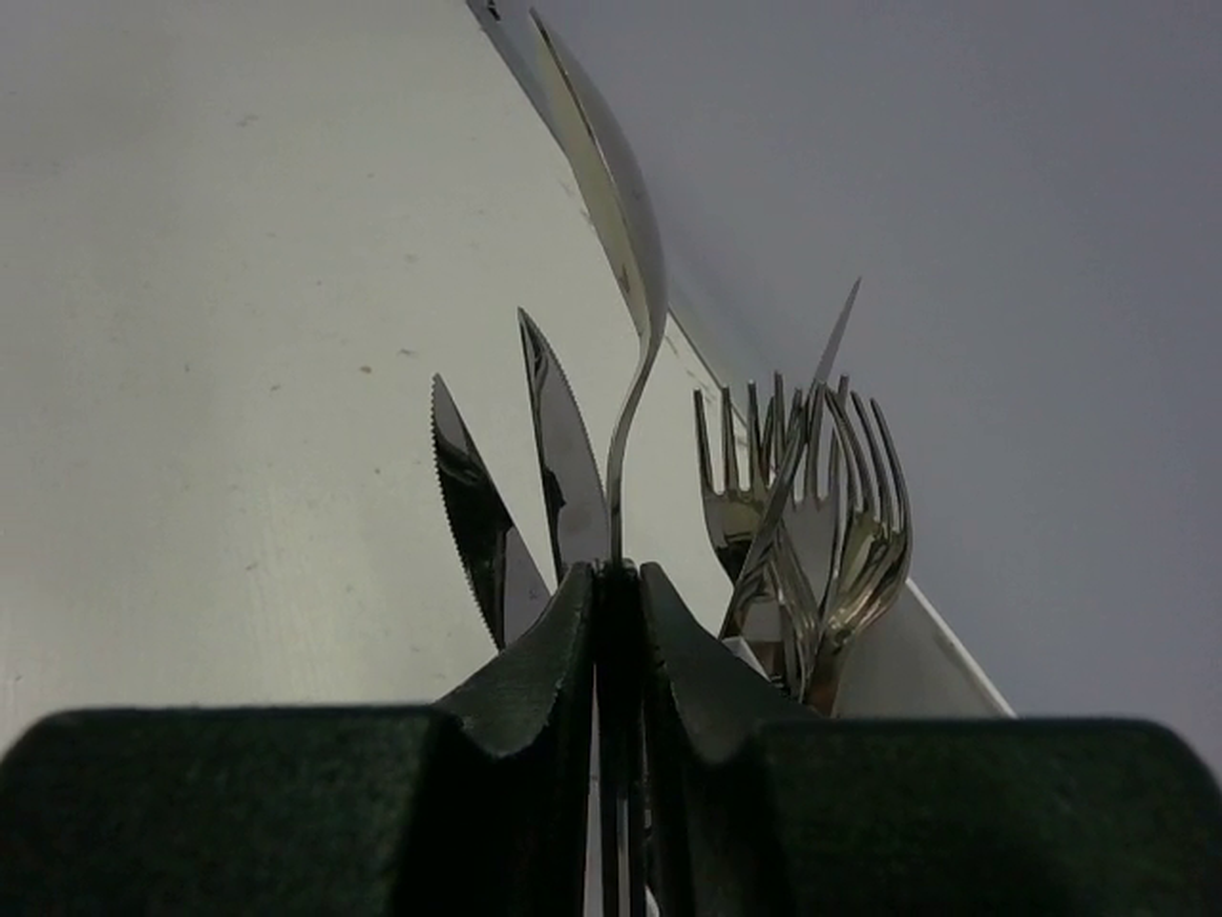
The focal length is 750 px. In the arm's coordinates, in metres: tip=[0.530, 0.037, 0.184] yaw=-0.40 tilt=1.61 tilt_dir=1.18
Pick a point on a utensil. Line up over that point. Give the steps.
Utensil: pixel (596, 148)
Spot straight below the gripper: (491, 823)
Offset right in the picture ≈ -0.021 m (as if seen from straight overhead; perspective puts the point's pixel right of the landing spot)
Offset up in the picture ≈ 0.040 m
Picture right, in the arm's axes = (cos(yaw), sin(yaw)) = (cos(-0.40), sin(-0.40)) = (0.921, -0.389)
Picture up, in the arm's axes = (-sin(yaw), cos(yaw)) = (0.389, 0.921)
Move = offset right · picture right + offset up · picture up = -0.021 · (0.921, -0.389) + 0.040 · (0.389, 0.921) = (-0.004, 0.045) m
New position = tip + move = (0.530, 0.037) + (-0.004, 0.045) = (0.526, 0.082) m
Distance to move = √((-0.004)² + 0.045²) = 0.045 m
Lined up before moving (within 0.02 m)? 0.045 ≥ 0.02, so no
